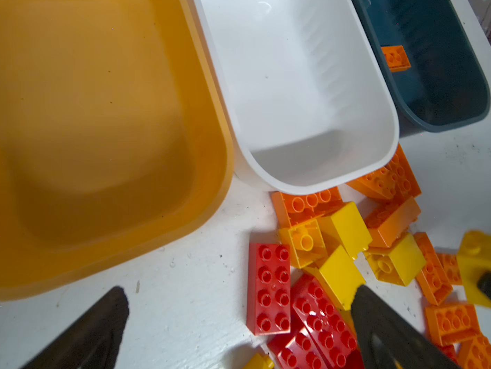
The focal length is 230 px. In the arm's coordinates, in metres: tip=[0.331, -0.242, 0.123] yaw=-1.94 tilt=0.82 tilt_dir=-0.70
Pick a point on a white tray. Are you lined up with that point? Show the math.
White tray: pixel (312, 114)
Going straight down, the gripper lands at: (195, 266)
Offset right in the picture ~ 0.125 m
Offset up in the picture ~ 0.146 m
Picture right, in the arm's axes = (cos(yaw), sin(yaw)) = (cos(-1.94), sin(-1.94)) = (-0.361, -0.933)
Picture up, in the arm's axes = (-sin(yaw), cos(yaw)) = (0.933, -0.361)
Move = offset right * picture right + offset up * picture up = 0.125 * (-0.361, -0.933) + 0.146 * (0.933, -0.361) = (0.091, -0.169) m
Goal = tip + move = (0.331, -0.242) + (0.091, -0.169) = (0.422, -0.411) m
Distance to move = sqrt(0.091**2 + (-0.169)**2) = 0.192 m
Lined up (within 0.02 m)? 0.192 >= 0.02, so no
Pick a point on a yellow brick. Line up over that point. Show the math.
Yellow brick: pixel (397, 263)
Going straight down, the gripper lands at: (195, 266)
Offset right in the picture ~ 0.185 m
Offset up in the picture ~ -0.002 m
Picture right, in the arm's axes = (cos(yaw), sin(yaw)) = (cos(-1.94), sin(-1.94)) = (-0.361, -0.933)
Picture up, in the arm's axes = (-sin(yaw), cos(yaw)) = (0.933, -0.361)
Move = offset right * picture right + offset up * picture up = 0.185 * (-0.361, -0.933) + (-0.002) * (0.933, -0.361) = (-0.069, -0.172) m
Goal = tip + move = (0.331, -0.242) + (-0.069, -0.172) = (0.262, -0.414) m
Distance to move = sqrt((-0.069)**2 + (-0.172)**2) = 0.185 m
Lined up already (within 0.02 m)? 0.185 >= 0.02, so no
